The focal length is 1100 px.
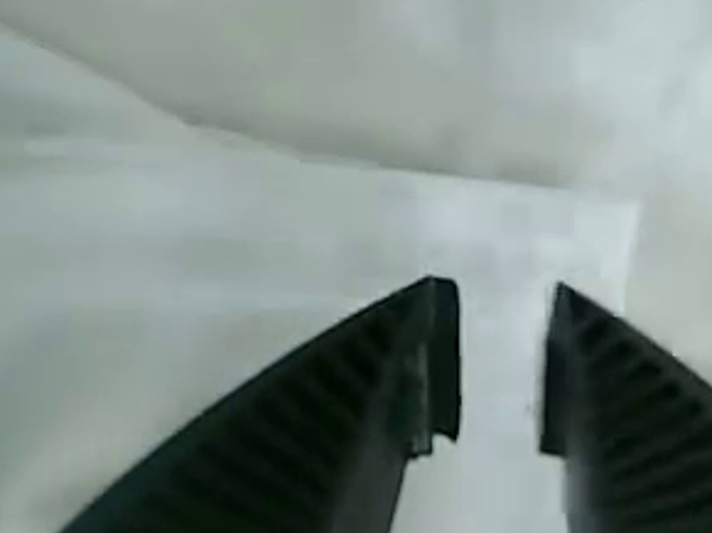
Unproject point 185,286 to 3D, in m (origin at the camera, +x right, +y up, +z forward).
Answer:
(-0.023, -0.002, 0.159)

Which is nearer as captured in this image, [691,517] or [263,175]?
[691,517]

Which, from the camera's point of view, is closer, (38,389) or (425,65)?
(425,65)

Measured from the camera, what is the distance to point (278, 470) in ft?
0.343

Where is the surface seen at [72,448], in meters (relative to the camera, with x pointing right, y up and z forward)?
(-0.041, -0.026, 0.176)

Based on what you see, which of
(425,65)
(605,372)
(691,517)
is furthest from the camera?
(425,65)

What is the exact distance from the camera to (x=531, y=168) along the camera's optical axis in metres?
0.143

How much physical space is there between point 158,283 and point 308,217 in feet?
0.075

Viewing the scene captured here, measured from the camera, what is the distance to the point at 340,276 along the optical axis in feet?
0.512

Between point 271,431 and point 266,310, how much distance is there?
50mm

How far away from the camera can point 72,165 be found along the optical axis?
15.5 cm

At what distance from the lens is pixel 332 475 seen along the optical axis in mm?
104

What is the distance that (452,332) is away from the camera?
0.134m

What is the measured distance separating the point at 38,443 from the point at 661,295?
0.094m

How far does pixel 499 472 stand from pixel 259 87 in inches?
2.84

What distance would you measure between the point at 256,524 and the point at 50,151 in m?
0.075

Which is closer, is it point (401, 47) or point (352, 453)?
point (352, 453)

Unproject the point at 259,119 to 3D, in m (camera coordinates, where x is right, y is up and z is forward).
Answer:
(-0.013, 0.019, 0.147)

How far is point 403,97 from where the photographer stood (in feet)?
0.461

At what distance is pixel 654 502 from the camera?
0.316 ft

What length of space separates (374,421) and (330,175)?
45mm

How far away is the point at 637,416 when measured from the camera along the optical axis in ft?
0.356

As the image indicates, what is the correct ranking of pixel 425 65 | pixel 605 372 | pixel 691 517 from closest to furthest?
pixel 691 517 < pixel 605 372 < pixel 425 65
